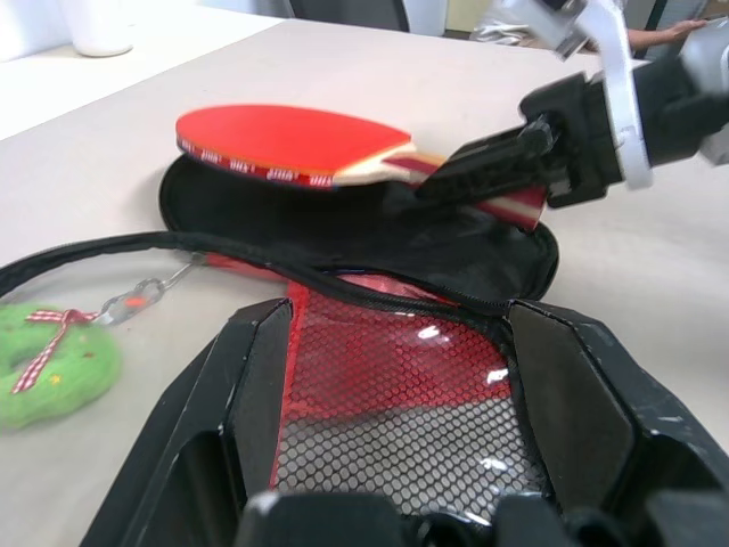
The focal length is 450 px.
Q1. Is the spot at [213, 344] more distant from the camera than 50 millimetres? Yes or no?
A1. Yes

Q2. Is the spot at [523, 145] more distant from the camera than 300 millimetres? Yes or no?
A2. No

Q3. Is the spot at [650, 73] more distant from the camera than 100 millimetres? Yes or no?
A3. Yes

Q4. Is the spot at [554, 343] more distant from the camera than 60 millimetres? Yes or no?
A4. Yes

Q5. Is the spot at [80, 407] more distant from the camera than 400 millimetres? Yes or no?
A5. No

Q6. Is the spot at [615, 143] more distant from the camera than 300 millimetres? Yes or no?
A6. No

